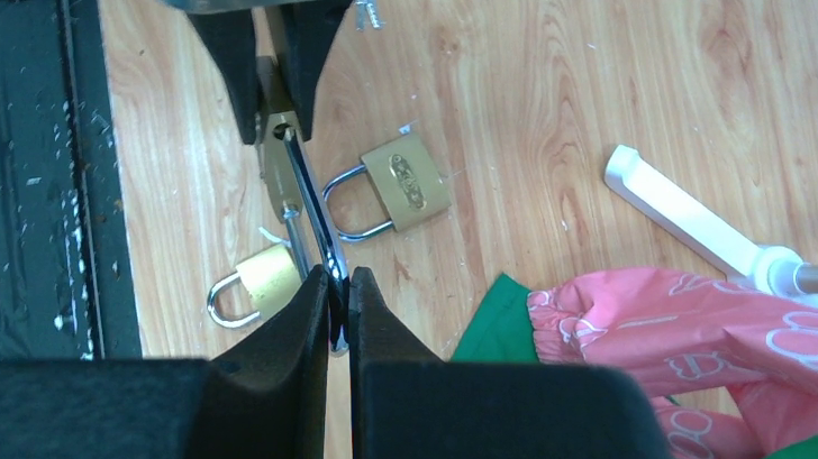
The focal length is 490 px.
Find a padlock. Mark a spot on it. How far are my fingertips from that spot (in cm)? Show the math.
Where the fingertips would meet: at (343, 278), depth ~ 14.9 cm
Padlock: at (398, 166), depth ~ 37.8 cm
Ahead = object depth - fingertip depth = 37.8 - 14.9 = 22.9 cm
Right of the fingertips ~ 3.3 cm
Down from the fingertips ~ -5.7 cm
Straight-line distance = sqrt(ahead**2 + right**2 + down**2) = sqrt(22.9**2 + 3.3**2 + (-5.7)**2) = 23.8 cm
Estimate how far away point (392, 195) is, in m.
0.38
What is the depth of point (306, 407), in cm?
7.0
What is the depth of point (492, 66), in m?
0.41
